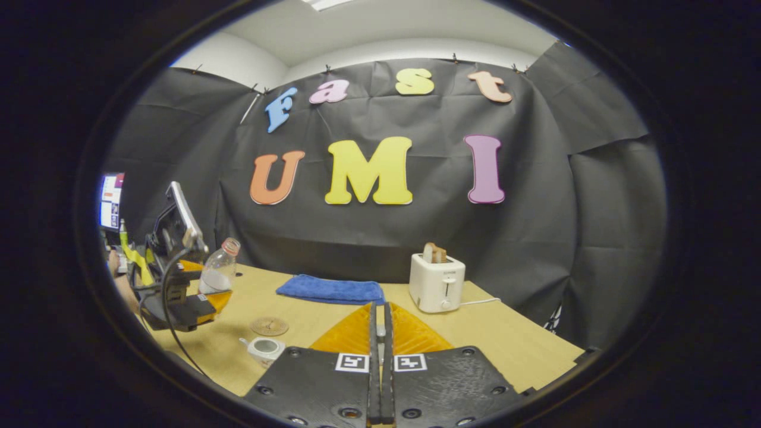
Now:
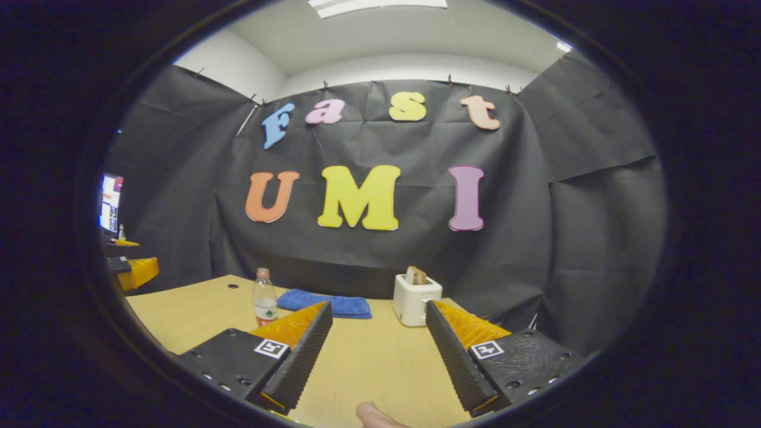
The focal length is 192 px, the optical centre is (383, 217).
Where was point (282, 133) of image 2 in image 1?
[285, 116]
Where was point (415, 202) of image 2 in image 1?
[429, 173]
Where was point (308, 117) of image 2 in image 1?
[312, 98]
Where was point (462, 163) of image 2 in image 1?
[477, 132]
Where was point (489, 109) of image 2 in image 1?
[498, 84]
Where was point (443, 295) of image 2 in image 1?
[466, 275]
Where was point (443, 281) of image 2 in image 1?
[465, 260]
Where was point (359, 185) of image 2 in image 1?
[368, 158]
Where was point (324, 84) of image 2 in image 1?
[327, 68]
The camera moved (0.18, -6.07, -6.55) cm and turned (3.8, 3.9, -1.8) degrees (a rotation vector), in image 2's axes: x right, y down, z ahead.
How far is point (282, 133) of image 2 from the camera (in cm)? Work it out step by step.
Match in image 1: (285, 116)
Lens distortion: too large to triangulate
Depth ≈ 96.4 cm
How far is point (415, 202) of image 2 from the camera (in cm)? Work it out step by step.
Match in image 1: (429, 173)
Lens distortion: too large to triangulate
Depth ≈ 75.9 cm
